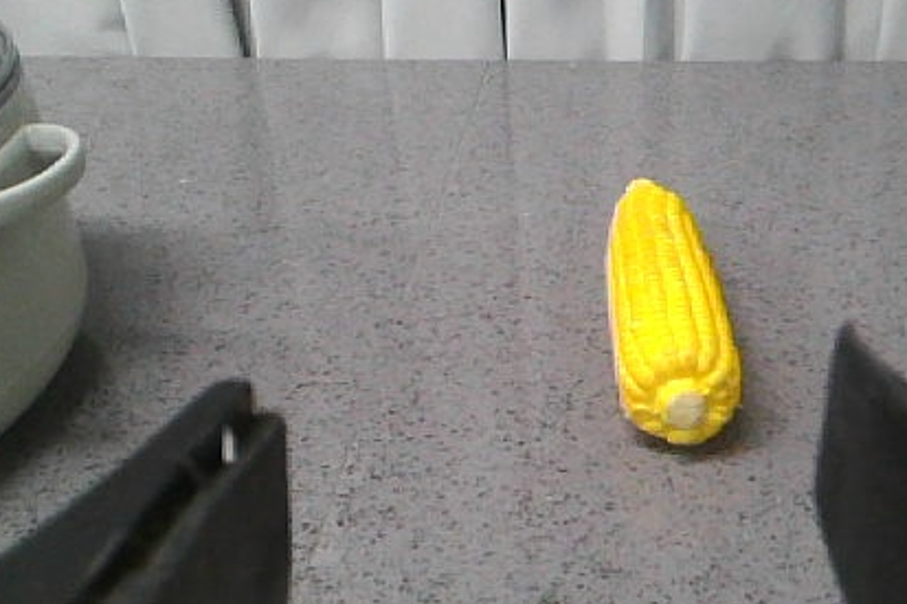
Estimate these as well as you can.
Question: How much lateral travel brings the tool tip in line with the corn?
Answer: That's 0.050 m to the right.

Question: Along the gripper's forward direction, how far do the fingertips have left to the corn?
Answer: 0.263 m ahead.

